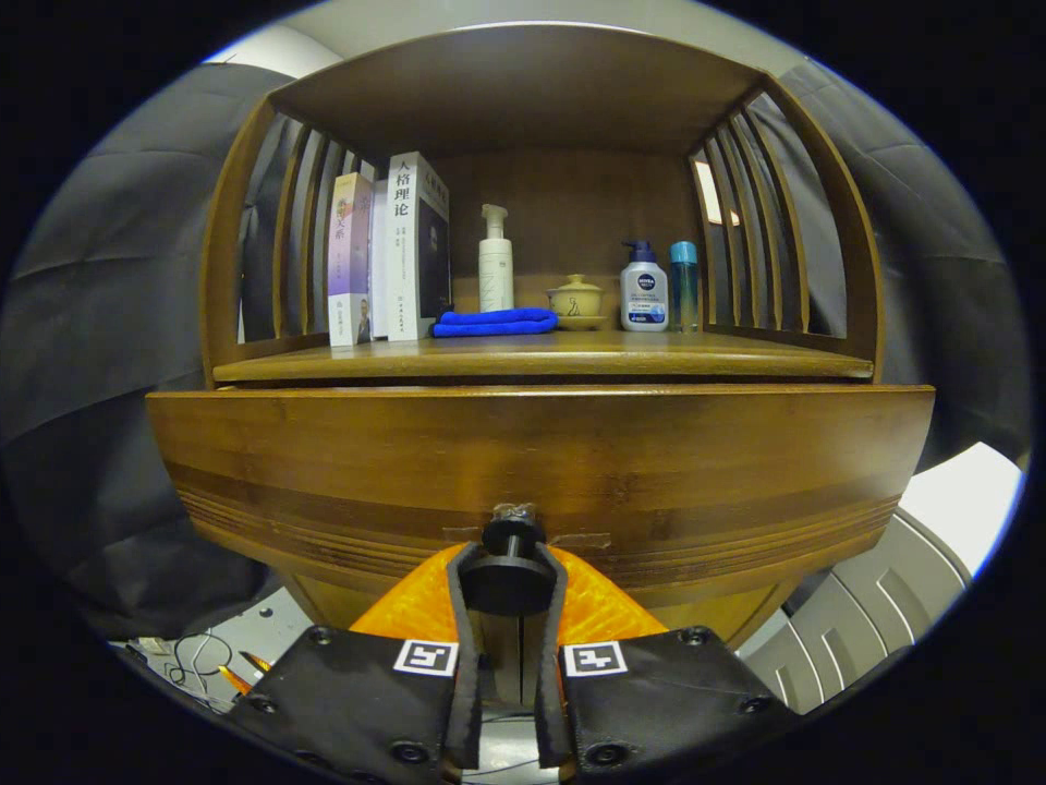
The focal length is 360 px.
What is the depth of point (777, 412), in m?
0.150
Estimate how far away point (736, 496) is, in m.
0.163
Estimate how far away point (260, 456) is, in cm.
17.8
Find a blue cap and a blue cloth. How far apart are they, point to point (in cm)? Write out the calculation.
Blue cap: pixel (683, 249), depth ≈ 39.4 cm
Blue cloth: pixel (523, 319), depth ≈ 38.7 cm
Difference across the image ≈ 25.1 cm
Depth difference = 39.4 − 38.7 = 0.7 cm
Straight-line distance = √(difference across the image² + depth difference²) = √(25.1² + 0.7²) = 25.1 cm
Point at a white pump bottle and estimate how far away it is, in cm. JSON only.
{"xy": [494, 249], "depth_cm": 40.9}
